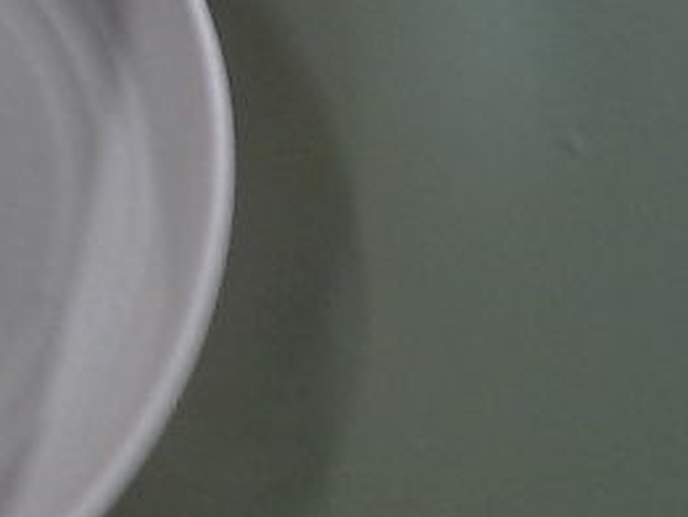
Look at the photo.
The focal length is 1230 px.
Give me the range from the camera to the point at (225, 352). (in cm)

27.2

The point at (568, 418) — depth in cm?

26.4

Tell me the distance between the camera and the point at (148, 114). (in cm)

26.5

